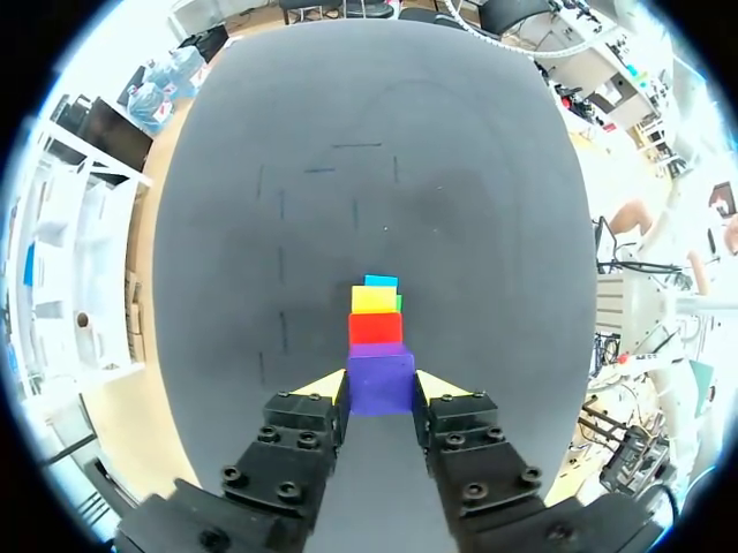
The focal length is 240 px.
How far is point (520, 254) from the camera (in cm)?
27.0
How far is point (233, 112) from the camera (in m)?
0.247
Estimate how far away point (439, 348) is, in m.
0.258
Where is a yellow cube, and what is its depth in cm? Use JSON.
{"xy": [367, 298], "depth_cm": 16.7}
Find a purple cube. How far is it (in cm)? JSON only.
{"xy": [381, 369], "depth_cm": 11.2}
